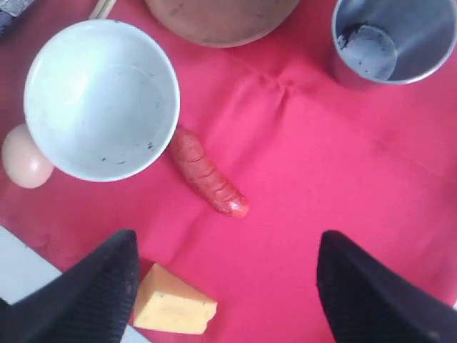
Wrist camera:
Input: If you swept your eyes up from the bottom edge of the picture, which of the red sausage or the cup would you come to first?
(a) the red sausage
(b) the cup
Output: (a) the red sausage
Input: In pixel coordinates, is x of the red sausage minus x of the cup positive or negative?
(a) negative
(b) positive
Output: (b) positive
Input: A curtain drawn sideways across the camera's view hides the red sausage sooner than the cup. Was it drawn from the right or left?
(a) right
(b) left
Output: (a) right
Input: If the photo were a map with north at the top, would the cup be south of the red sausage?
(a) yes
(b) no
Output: (b) no
